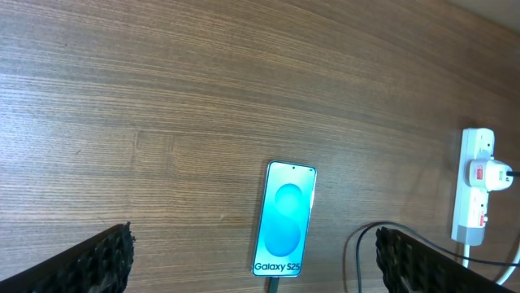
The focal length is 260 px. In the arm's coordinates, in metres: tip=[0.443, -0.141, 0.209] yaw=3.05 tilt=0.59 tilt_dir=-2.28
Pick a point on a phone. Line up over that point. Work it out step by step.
Phone: at (291, 177)
Where the gripper would land: (190, 178)
Gap right in the image ≈ 0.128 m
Gap up in the image ≈ -0.001 m
Image right, in the arm's axes = (cos(yaw), sin(yaw)) = (cos(3.05), sin(3.05)) = (-0.996, 0.091)
Image up, in the arm's axes = (-sin(yaw), cos(yaw)) = (-0.091, -0.996)
Move = gap right × image right + gap up × image up = 0.128 × (-0.996, 0.091) + (-0.001) × (-0.091, -0.996) = (-0.127, 0.013) m
Target = tip + move = (0.443, -0.141) + (-0.127, 0.013) = (0.316, -0.128) m
Distance to move = √((-0.127)² + 0.013²) = 0.128 m
Lined up to begin with (within 0.02 m)? 0.128 ≥ 0.02, so no
